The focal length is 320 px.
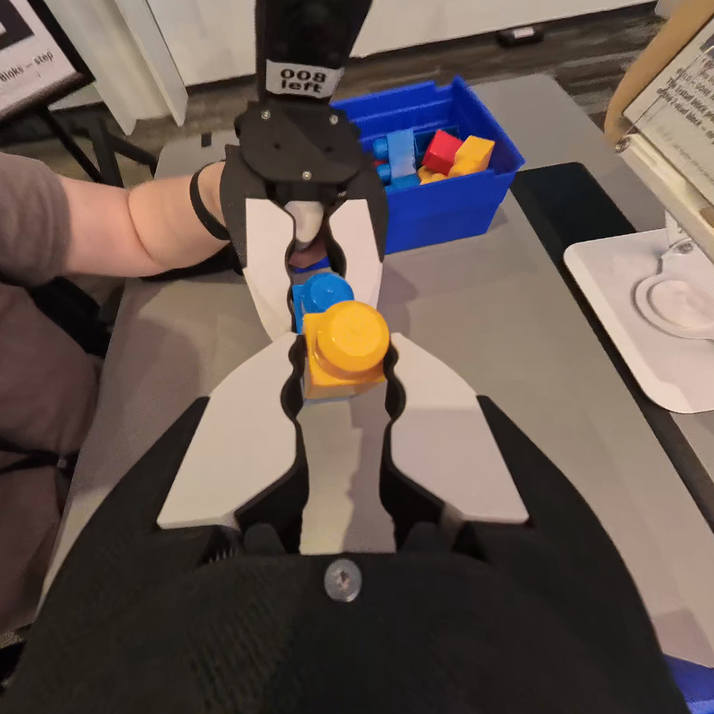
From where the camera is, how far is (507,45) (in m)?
2.236

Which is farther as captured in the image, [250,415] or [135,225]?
[135,225]

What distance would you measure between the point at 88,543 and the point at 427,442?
71mm

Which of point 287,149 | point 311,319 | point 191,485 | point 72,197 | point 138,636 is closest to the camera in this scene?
point 138,636

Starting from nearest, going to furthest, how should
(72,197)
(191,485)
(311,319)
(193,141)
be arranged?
1. (191,485)
2. (311,319)
3. (72,197)
4. (193,141)

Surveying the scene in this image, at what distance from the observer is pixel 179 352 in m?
0.394

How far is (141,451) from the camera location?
0.338 m

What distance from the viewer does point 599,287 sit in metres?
0.384

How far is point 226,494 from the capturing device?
6.6 cm

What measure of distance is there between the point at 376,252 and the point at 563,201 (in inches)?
16.24

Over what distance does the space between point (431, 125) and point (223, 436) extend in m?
0.566

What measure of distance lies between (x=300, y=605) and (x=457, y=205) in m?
0.418

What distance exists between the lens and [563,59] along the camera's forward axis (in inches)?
82.80

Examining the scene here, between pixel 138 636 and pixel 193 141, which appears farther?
pixel 193 141

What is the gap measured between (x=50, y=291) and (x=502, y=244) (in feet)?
2.260

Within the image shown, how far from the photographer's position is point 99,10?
1.720 m

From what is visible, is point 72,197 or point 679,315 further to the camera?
point 679,315

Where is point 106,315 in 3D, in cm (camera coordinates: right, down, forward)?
(-45.5, -7.6, 56.9)

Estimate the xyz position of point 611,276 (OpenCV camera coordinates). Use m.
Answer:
(0.300, -0.096, 0.390)

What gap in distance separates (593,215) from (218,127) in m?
2.404

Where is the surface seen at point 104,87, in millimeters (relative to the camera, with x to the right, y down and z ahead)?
(-1567, -1668, 1932)

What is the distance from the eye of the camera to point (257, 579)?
50 mm

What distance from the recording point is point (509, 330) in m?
0.372
